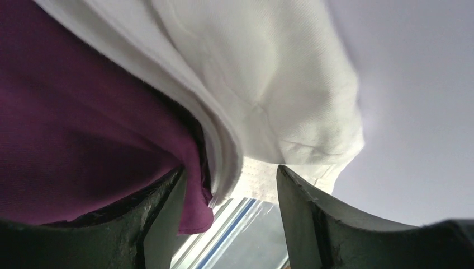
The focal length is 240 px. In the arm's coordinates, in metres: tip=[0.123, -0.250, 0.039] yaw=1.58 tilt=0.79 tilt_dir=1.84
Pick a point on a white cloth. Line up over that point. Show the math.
White cloth: at (244, 58)
Spot straight below the gripper: (226, 166)
Gap right in the picture ≈ 0.013 m
Gap up in the picture ≈ 0.065 m
Picture right, in the arm's axes = (cos(yaw), sin(yaw)) = (cos(1.58), sin(1.58)) = (-0.009, 1.000)
Picture up, in the arm's axes = (-sin(yaw), cos(yaw)) = (-1.000, -0.009)
Move = gap right × picture right + gap up × picture up = 0.013 × (-0.009, 1.000) + 0.065 × (-1.000, -0.009) = (-0.065, 0.012) m
Target = tip + move = (0.123, -0.250) + (-0.065, 0.012) = (0.058, -0.238) m
Length of the move = √((-0.065)² + 0.012²) = 0.066 m
Lined up to begin with (within 0.02 m)? 0.066 ≥ 0.02, so no
